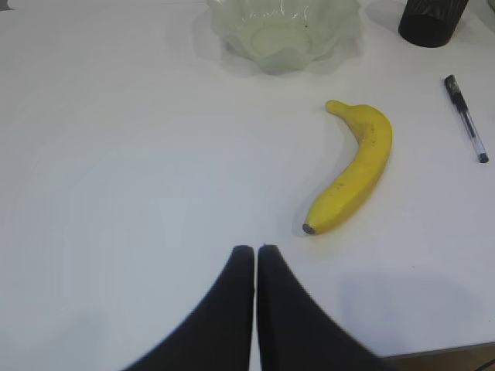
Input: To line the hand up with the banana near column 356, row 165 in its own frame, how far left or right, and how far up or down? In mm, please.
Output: It's 107 mm to the right and 60 mm down.
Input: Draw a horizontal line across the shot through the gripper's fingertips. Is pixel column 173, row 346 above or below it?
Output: In the shot, pixel column 173, row 346 is below the gripper's fingertips.
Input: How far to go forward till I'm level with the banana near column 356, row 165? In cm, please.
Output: Still 26.5 cm.
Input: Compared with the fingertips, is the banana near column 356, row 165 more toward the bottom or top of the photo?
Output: The banana near column 356, row 165 is closer to the top edge than the fingertips.
